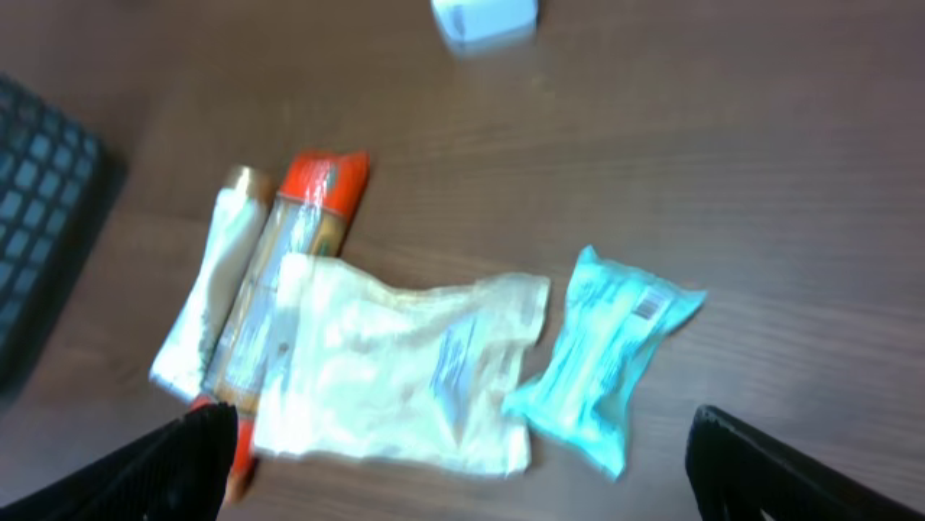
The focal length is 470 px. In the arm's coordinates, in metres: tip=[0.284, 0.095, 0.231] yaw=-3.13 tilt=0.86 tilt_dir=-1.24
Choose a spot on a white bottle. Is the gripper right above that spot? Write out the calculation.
White bottle: pixel (483, 23)
Spot straight below the gripper: (582, 440)
Gap right in the image: about -0.057 m
Gap up in the image: about 0.358 m
Image right, in the arm's axes = (cos(yaw), sin(yaw)) = (cos(-3.13), sin(-3.13)) = (-1.000, -0.012)
Image up, in the arm's axes = (-sin(yaw), cos(yaw)) = (0.012, -1.000)
Move = gap right * image right + gap up * image up = -0.057 * (-1.000, -0.012) + 0.358 * (0.012, -1.000) = (0.061, -0.357) m
Target = tip + move = (0.284, 0.095) + (0.061, -0.357) = (0.345, -0.262) m
Distance to move = sqrt(0.061^2 + (-0.357)^2) = 0.362 m
Lined up (within 0.02 m)? 0.362 >= 0.02, so no
